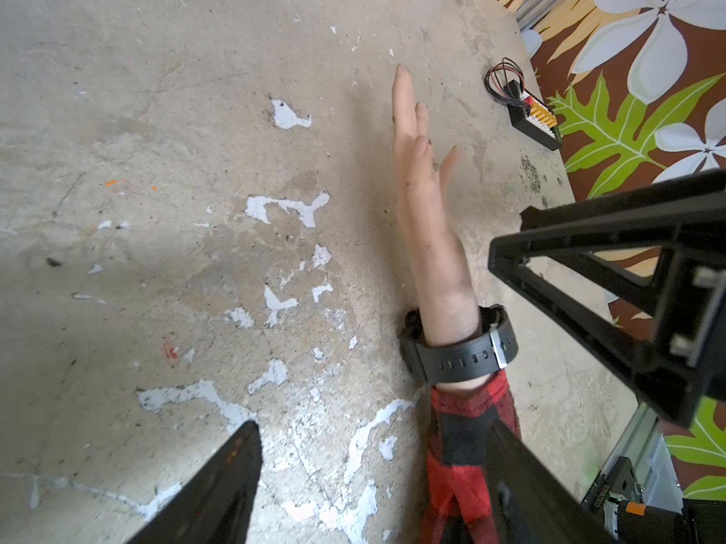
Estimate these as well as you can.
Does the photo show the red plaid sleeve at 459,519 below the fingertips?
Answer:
yes
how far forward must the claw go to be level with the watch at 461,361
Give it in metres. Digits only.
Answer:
0.085
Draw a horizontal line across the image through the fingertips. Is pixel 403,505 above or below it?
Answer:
below
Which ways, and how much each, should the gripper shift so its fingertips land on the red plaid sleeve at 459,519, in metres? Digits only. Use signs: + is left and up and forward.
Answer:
(-0.052, -0.138, +0.044)
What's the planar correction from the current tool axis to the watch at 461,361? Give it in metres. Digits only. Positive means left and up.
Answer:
(-0.053, -0.052)
